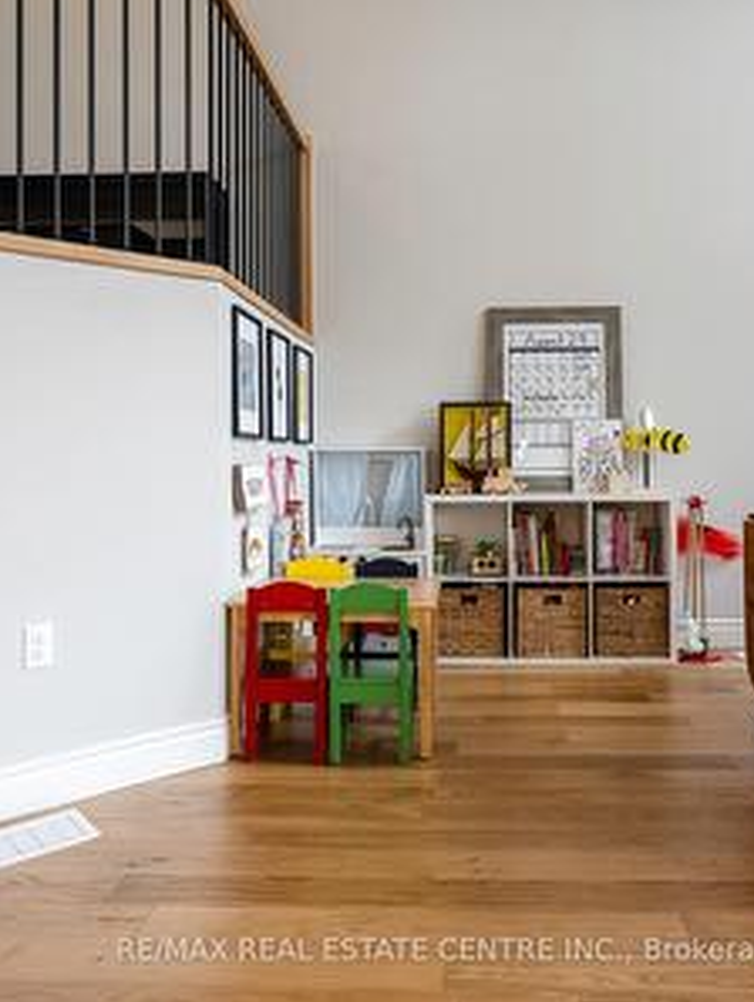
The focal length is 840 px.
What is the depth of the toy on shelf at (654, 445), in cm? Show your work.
Opposite edges: (682, 431), (632, 480)
True span ≈ 32.0 cm
Span in the image = √((682 - 632)² + (480 - 431)²) = 70 px
Distance = focal length × true span / span in the image = 840 × 32.0 / 70 = 384.0 cm
